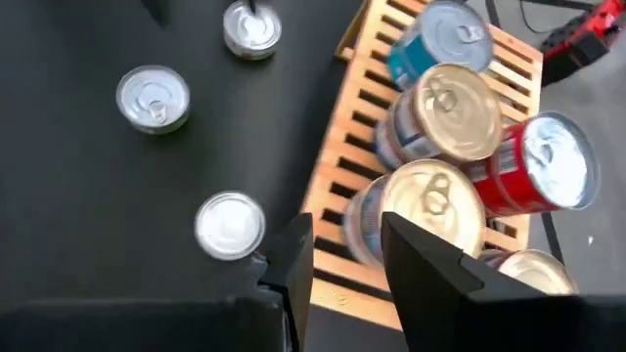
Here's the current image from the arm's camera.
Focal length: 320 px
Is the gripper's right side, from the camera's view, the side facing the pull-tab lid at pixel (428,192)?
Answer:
yes
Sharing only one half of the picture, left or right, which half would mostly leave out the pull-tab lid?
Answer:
left
